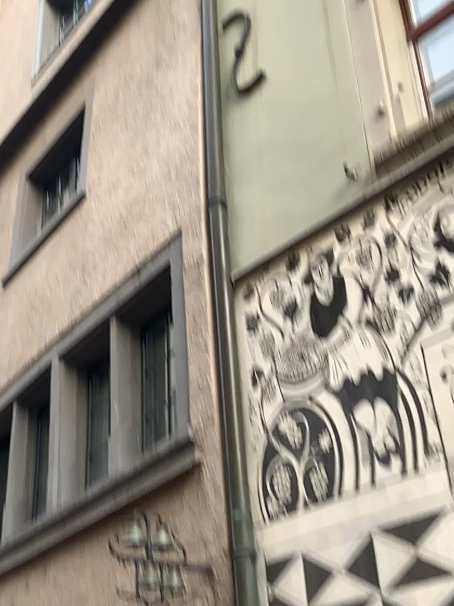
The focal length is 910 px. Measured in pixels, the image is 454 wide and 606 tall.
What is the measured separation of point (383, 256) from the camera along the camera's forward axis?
4.32 m

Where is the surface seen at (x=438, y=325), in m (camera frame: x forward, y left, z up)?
(3.97, -0.91, -0.10)

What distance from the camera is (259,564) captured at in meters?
4.27

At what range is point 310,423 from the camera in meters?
4.32

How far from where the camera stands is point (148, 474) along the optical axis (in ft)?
14.8

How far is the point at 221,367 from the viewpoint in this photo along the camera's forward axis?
488 centimetres

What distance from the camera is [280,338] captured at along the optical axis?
4.65m

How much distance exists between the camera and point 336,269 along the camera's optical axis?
451cm

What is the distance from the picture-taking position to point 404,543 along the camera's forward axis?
3.76 meters

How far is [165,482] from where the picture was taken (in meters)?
4.53
